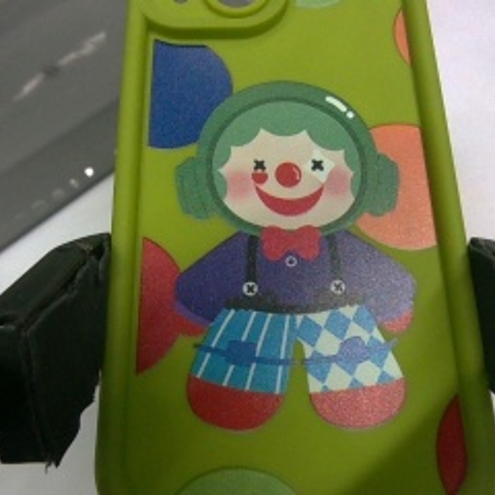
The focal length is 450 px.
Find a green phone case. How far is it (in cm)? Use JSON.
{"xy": [295, 374], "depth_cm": 8.0}
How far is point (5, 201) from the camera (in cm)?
20.2
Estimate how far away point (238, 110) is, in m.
0.10
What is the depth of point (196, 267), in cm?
8.6
